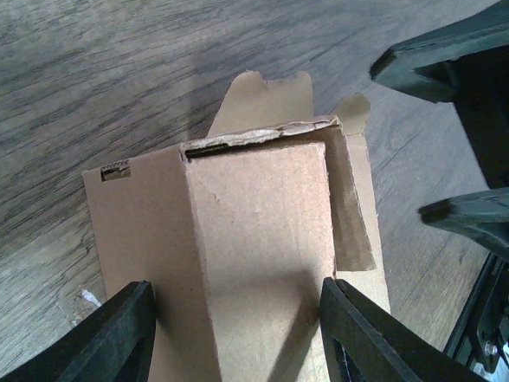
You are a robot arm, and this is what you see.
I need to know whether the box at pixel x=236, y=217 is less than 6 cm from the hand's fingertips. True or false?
true

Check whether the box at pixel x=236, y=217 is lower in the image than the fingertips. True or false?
false

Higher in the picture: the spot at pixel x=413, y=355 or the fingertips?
the fingertips

